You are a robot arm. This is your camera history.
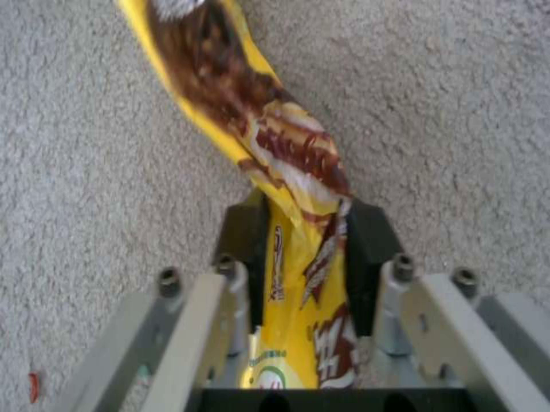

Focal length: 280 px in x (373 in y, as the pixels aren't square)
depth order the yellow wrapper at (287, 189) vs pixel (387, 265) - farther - The yellow wrapper at (287, 189)
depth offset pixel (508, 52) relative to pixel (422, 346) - 2.0 in
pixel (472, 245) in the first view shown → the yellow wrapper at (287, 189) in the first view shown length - 3.4 in
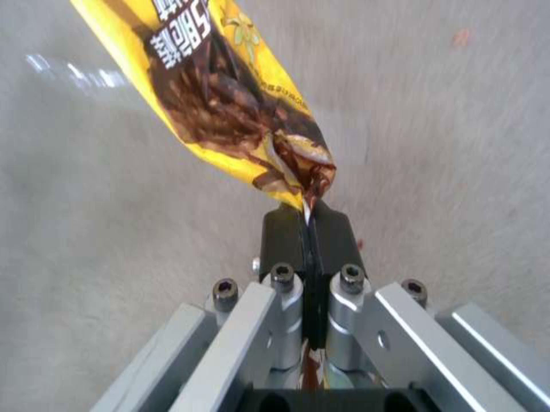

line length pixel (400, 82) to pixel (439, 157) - 3.3 in
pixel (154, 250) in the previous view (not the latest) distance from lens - 5.5 in
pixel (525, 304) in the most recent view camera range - 10.4 in
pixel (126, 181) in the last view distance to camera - 14.5 in
